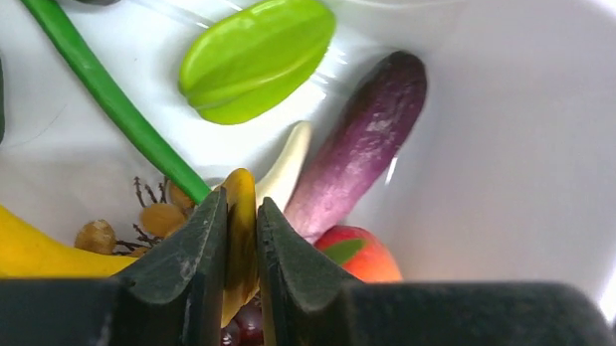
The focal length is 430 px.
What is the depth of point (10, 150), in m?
0.249
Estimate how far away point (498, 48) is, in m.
0.213
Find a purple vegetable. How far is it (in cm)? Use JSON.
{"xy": [382, 109], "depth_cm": 25.4}
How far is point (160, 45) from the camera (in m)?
0.258
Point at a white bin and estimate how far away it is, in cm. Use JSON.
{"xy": [525, 194], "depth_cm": 21.6}
